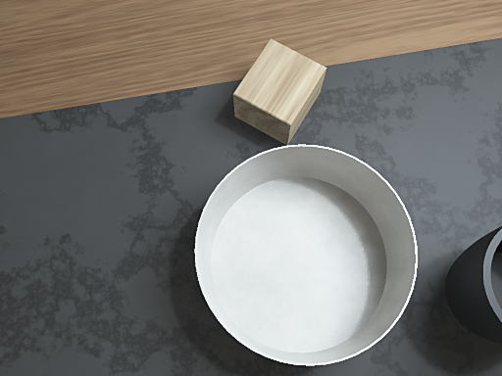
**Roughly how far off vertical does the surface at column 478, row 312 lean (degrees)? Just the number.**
2

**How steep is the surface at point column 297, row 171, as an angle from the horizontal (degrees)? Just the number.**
82

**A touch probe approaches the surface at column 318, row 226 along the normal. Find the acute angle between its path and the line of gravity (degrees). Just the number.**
0

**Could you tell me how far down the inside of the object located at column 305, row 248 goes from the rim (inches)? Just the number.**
2.3

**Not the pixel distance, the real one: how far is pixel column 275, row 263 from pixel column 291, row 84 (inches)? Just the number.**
5.6

